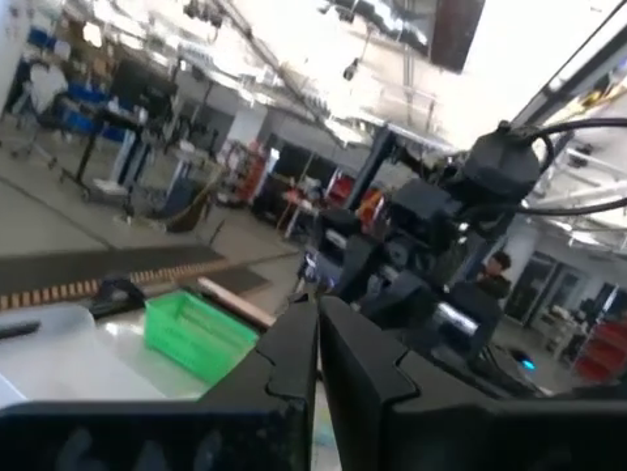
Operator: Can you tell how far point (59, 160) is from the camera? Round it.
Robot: 4.68 meters
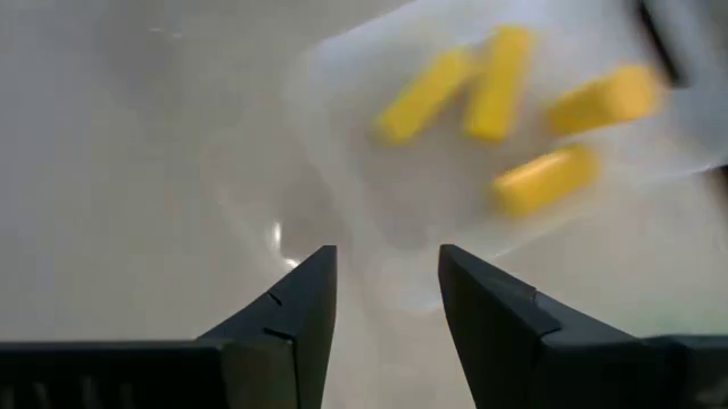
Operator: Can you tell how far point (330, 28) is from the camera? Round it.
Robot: 0.25 meters
